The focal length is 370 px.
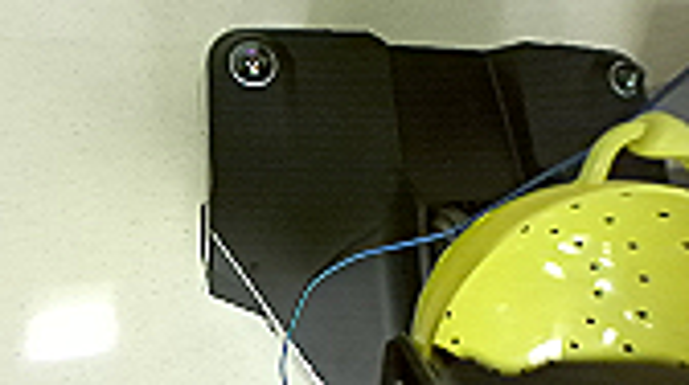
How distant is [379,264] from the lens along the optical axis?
1.359 ft

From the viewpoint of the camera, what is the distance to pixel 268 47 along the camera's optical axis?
450 millimetres

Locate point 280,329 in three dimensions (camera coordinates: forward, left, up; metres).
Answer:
(0.389, 0.066, -0.144)

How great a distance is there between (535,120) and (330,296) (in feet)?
1.239

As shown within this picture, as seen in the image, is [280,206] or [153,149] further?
[153,149]

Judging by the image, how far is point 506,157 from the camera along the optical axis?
53.4 cm

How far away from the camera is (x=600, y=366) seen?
118mm

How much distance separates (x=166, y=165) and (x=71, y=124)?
178mm

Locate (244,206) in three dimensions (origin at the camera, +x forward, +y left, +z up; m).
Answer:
(0.416, 0.112, -0.016)

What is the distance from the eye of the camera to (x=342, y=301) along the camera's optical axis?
0.404 meters

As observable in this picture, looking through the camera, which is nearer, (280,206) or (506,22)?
(280,206)

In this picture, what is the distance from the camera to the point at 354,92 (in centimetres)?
46.7

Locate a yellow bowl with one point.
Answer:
[576,288]

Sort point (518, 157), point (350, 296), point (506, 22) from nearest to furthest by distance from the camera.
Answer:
point (350, 296) → point (518, 157) → point (506, 22)

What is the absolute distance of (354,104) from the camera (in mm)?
464

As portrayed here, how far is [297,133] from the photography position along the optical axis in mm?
445

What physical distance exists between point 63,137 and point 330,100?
20.65 inches

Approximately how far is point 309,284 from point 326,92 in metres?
0.233
